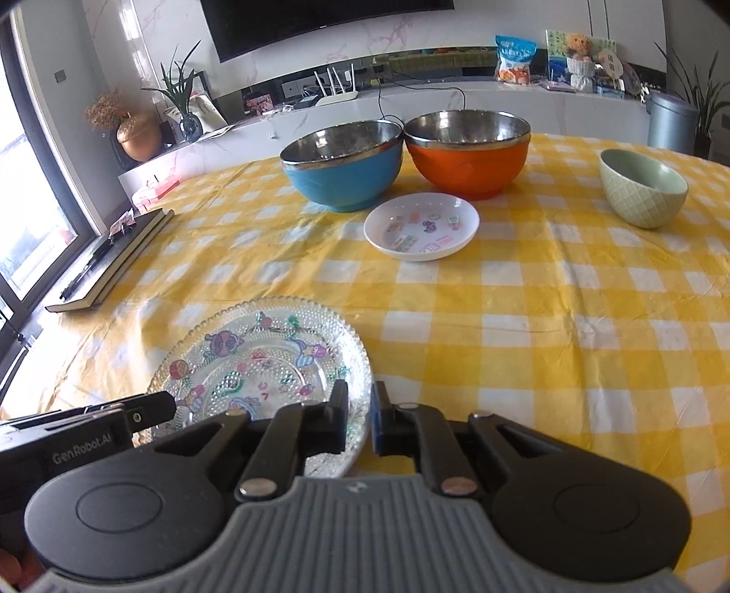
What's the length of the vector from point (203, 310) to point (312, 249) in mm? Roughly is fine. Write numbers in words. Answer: one hundred fifteen millimetres
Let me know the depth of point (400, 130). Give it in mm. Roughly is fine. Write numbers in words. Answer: three hundred one millimetres
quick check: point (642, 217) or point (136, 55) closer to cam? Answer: point (642, 217)
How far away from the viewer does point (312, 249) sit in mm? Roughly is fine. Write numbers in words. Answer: three hundred twelve millimetres
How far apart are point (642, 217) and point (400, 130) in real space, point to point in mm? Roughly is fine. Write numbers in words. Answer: two hundred forty-six millimetres
